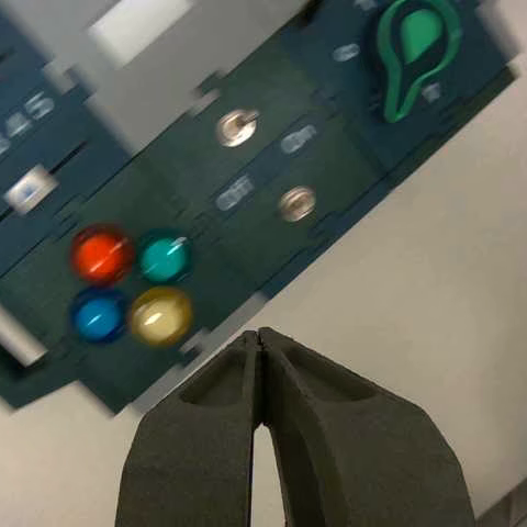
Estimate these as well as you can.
Query: How wide should I open the fingers to get around the top switch? Give it in meters. Answer in JSON.
Result: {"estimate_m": 0.021}
Query: Camera-to-top switch range? Give it in meters. Answer in JSON.
Result: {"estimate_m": 0.255}
